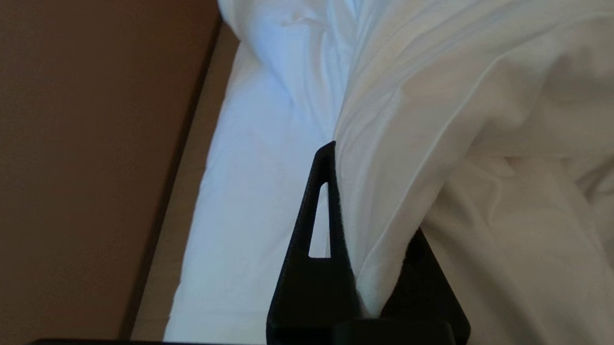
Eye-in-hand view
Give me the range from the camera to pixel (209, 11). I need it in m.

2.032 m

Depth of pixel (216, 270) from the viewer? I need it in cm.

43.2 cm

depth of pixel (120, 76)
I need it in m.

1.355 m

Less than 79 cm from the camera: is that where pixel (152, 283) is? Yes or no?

no

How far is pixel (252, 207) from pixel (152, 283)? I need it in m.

0.980 m

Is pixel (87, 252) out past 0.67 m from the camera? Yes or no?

yes

